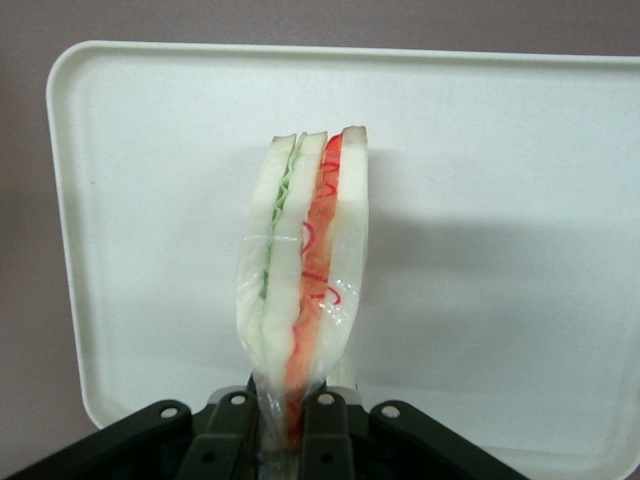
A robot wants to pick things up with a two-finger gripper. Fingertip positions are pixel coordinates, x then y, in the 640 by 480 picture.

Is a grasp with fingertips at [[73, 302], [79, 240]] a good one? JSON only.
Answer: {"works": false, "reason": "slips"}

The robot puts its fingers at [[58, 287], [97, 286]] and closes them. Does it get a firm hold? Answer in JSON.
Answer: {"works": true}

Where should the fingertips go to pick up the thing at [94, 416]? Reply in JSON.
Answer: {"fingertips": [[61, 286], [95, 290]]}

